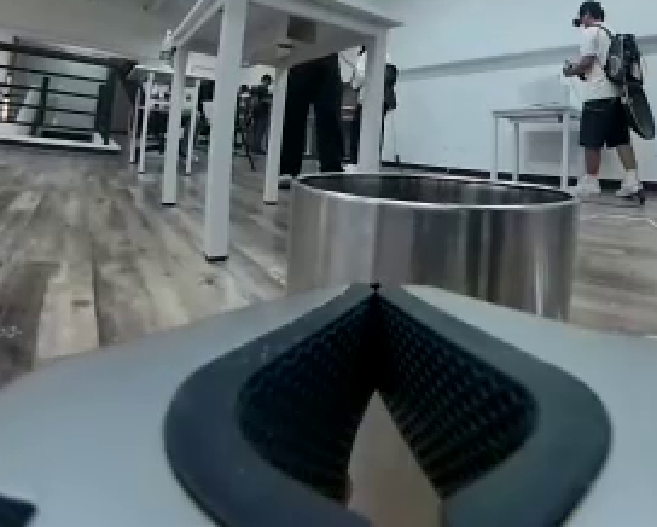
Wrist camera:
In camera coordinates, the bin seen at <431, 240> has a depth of 21 centimeters.
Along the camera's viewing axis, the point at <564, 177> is 285 centimeters out.
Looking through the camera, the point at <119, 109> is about 392 centimeters away.
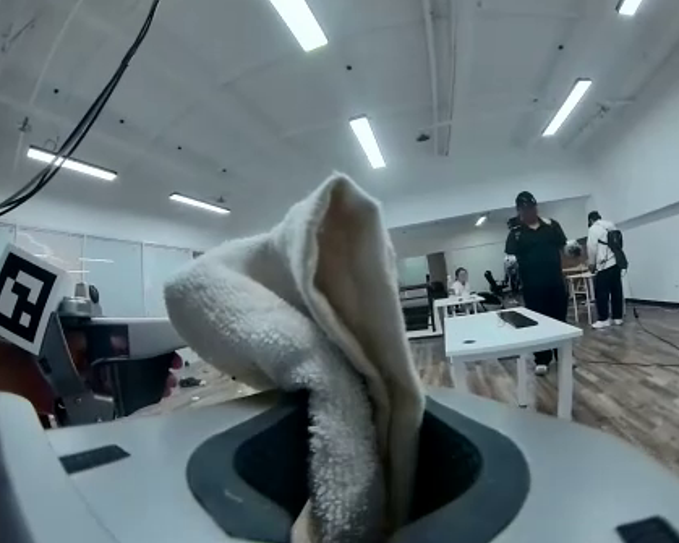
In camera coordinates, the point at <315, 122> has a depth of 336 centimeters.
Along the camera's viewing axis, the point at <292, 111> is 309 centimeters out.
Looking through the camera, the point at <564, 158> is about 324 centimeters away.
